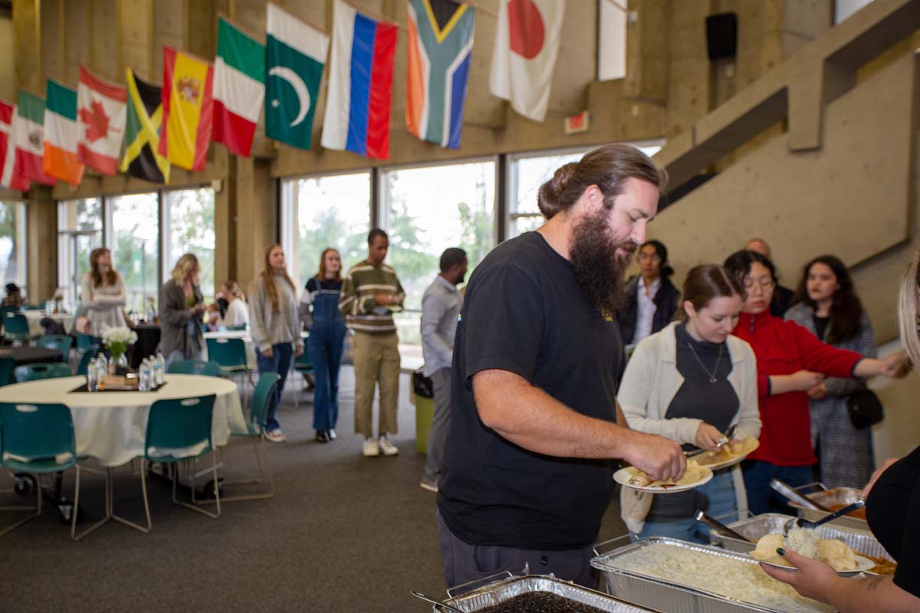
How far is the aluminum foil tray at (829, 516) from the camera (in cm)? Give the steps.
Endpoints: (784, 530), (865, 504)
Real size ≈ 30.6 cm
Size in the image = sqrt((865 - 784)^2 + (530 - 504)^2) = 85 px
Focal length ≈ 750 px
Distance = focal length * real size / size in the image = 750 * 30.6 / 85 = 270.0 cm
